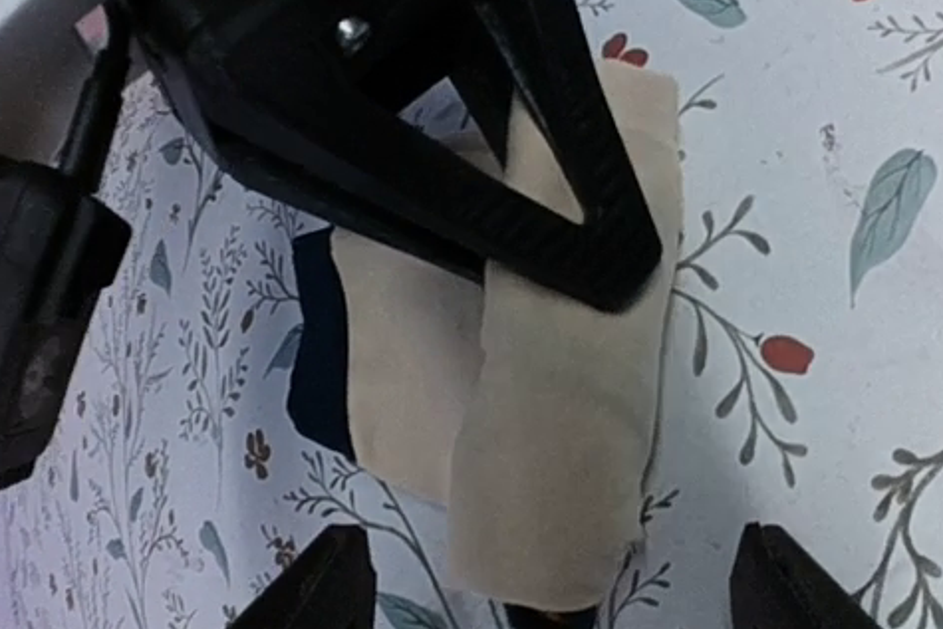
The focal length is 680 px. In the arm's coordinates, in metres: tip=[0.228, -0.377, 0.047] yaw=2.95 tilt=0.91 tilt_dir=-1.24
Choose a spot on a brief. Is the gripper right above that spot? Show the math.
Brief: pixel (558, 407)
Where the gripper would land: (611, 542)
Offset right in the picture: about -0.004 m
Offset up in the picture: about 0.025 m
Picture right, in the arm's axes = (cos(yaw), sin(yaw)) = (cos(2.95), sin(2.95)) = (-0.982, 0.190)
Picture up, in the arm's axes = (-sin(yaw), cos(yaw)) = (-0.190, -0.982)
Move = offset right * picture right + offset up * picture up = -0.004 * (-0.982, 0.190) + 0.025 * (-0.190, -0.982) = (-0.001, -0.025) m
New position = tip + move = (0.228, -0.377) + (-0.001, -0.025) = (0.227, -0.402) m
Length of the move = sqrt((-0.001)^2 + (-0.025)^2) = 0.025 m
Lined up (within 0.02 m)? 0.025 >= 0.02, so no
